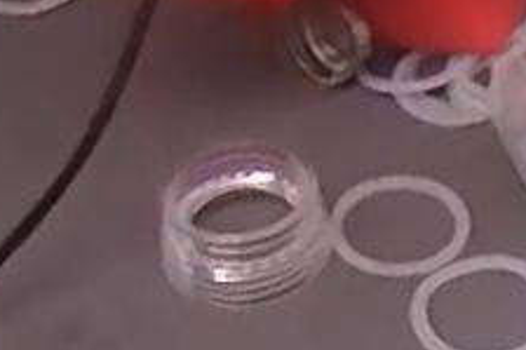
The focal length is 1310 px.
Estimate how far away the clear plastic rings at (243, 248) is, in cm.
53.5
